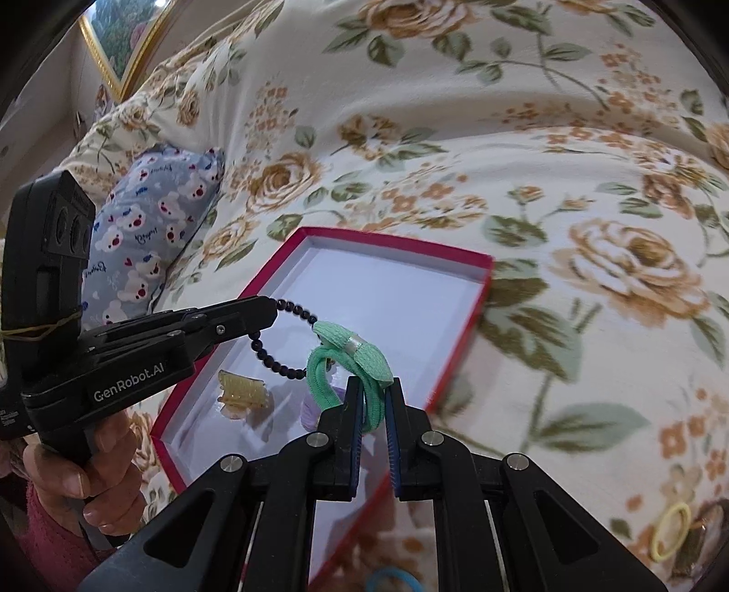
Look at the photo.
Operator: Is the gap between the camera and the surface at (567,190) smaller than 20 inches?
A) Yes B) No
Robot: A)
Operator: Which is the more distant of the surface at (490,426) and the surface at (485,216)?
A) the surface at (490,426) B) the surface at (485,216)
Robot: B)
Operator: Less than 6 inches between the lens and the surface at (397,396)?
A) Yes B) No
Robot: A)
